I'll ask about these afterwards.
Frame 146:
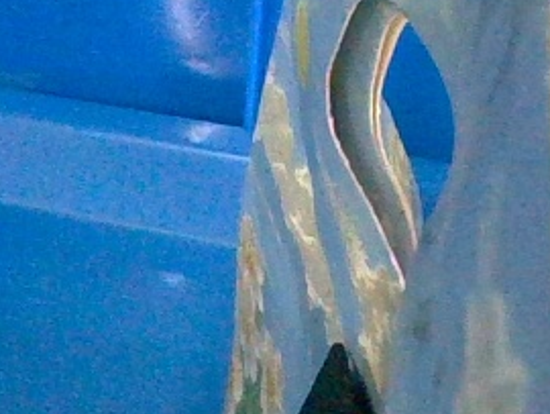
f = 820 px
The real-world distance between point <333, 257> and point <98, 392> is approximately fourteen centimetres.
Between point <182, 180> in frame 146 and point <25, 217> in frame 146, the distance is five centimetres.
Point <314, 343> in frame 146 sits ten centimetres from the camera.
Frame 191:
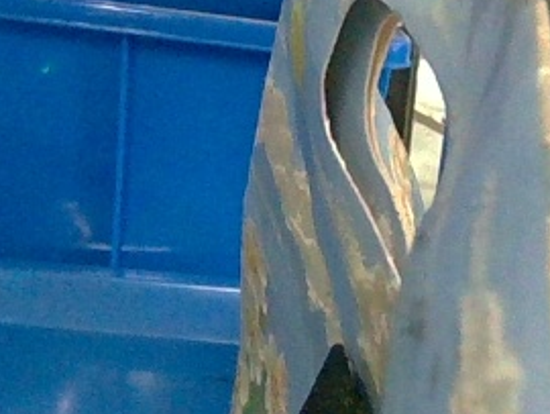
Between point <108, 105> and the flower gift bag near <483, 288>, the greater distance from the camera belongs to point <108, 105>.
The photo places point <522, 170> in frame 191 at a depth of six centimetres.
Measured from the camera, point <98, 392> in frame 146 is twenty-two centimetres away.
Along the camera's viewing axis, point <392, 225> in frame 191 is nine centimetres out.
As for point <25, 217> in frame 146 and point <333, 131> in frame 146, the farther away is point <25, 217> in frame 146.
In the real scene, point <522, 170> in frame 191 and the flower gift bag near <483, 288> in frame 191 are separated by one centimetre, point to point.
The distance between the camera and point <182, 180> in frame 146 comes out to twenty-five centimetres.
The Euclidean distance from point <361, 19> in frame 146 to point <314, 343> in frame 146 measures four centimetres.
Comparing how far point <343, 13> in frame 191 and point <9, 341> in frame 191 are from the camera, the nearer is point <343, 13> in frame 191.
